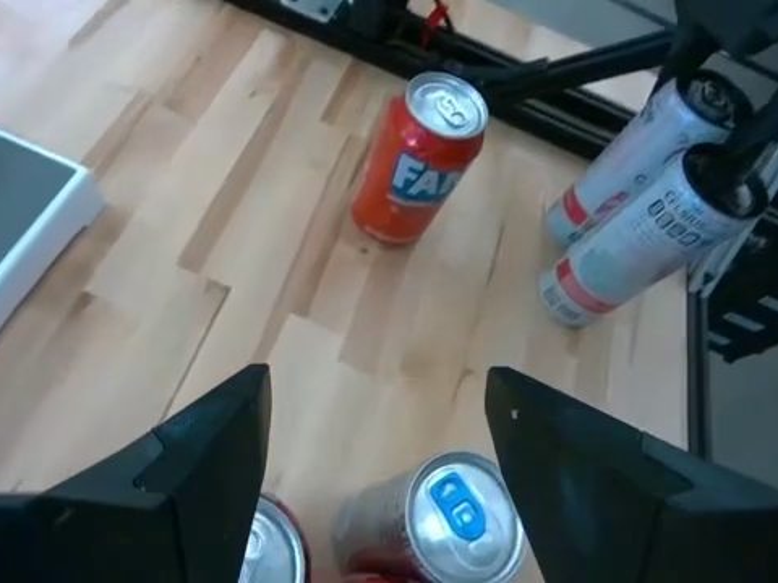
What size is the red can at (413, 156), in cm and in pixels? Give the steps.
Physical size ≈ 12.5 cm
Edge pixels: (363, 231), (465, 82)
Size in the image = √((465 - 363)² + (231 - 82)²) = 181 px
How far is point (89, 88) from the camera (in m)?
0.42
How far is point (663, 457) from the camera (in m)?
0.07
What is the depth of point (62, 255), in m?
0.35
